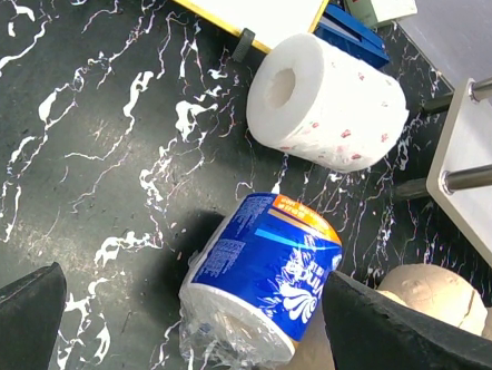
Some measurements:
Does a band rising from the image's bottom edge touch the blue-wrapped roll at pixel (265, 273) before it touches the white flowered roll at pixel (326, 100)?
yes

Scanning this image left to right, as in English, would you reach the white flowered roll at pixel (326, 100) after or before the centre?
after

